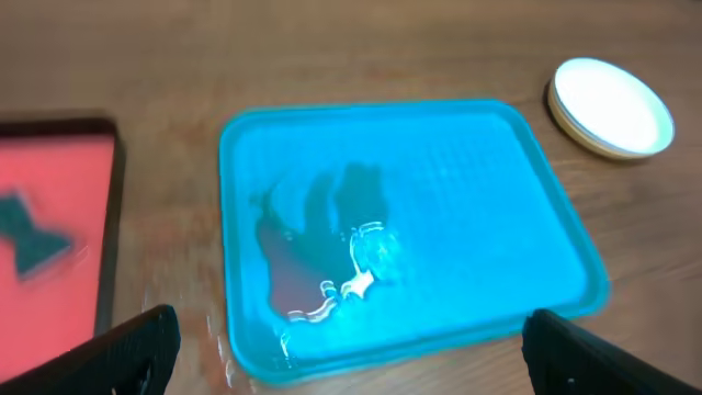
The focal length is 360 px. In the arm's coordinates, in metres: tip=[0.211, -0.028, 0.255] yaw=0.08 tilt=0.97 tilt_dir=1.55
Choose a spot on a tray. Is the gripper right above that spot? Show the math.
Tray: pixel (406, 236)
Where the gripper would land: (305, 374)
Error right in the picture ≈ 0.103 m
Error up in the picture ≈ 0.142 m
Picture right, in the arm's axes = (cos(yaw), sin(yaw)) = (cos(0.08), sin(0.08)) = (0.997, 0.080)
Picture up, in the arm's axes = (-sin(yaw), cos(yaw)) = (-0.080, 0.997)
Move = error right × picture right + error up × picture up = 0.103 × (0.997, 0.080) + 0.142 × (-0.080, 0.997) = (0.091, 0.150) m
Target = tip + move = (0.211, -0.028) + (0.091, 0.150) = (0.302, 0.122) m
Distance to move = √(0.091² + 0.150²) = 0.175 m
Lined up (within 0.02 m)? 0.175 ≥ 0.02, so no
